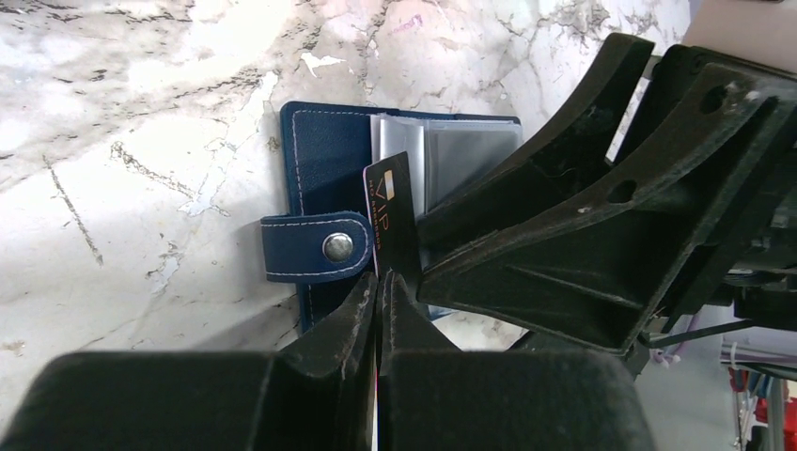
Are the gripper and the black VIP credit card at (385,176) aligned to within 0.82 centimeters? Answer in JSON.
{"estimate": false}
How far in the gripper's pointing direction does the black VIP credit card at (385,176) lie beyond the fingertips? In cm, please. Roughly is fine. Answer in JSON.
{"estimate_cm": 4}
